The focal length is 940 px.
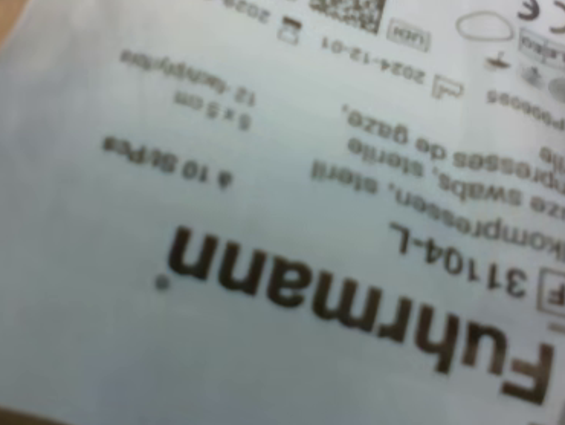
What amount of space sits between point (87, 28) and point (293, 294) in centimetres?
3.4

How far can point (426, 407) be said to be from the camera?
0.273ft

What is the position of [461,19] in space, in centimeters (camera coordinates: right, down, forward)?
(2.0, -2.2, 10.5)

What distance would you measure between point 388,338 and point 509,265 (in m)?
0.015

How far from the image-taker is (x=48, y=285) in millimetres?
83

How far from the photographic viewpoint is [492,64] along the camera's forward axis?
0.103 metres

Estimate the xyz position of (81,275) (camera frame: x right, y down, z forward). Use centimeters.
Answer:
(-1.8, 0.6, 8.3)

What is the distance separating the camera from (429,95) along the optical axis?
0.099 metres

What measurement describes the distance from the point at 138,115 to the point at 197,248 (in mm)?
14

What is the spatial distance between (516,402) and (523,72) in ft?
0.124

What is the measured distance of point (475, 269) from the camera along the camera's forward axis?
0.089 meters

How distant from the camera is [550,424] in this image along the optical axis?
0.084m

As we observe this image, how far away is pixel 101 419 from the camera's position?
82 mm

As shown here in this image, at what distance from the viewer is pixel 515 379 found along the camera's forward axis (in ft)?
0.277

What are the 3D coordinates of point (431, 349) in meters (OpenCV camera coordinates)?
(0.013, 0.012, 0.084)

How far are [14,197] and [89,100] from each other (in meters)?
0.012

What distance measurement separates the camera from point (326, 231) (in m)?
0.086
